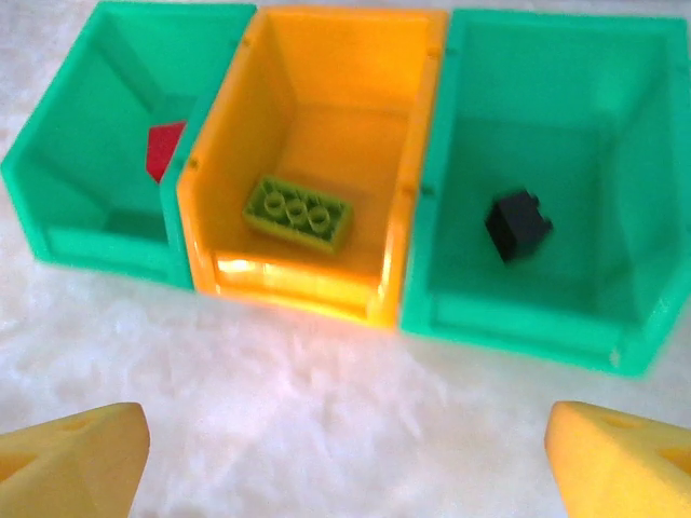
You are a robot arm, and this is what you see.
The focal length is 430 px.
To point right at the orange bin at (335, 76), I need to shift 1 centimeter to the left and 6 centimeters up.
The lateral and vertical move bringing the gripper in line with the red brick at (164, 149) is 12 centimeters to the left and 2 centimeters up.
The black brick at (517, 225) lies to the gripper's right.
The lateral move that lines the hand up with the lime brick at (298, 214) is 3 centimeters to the left.
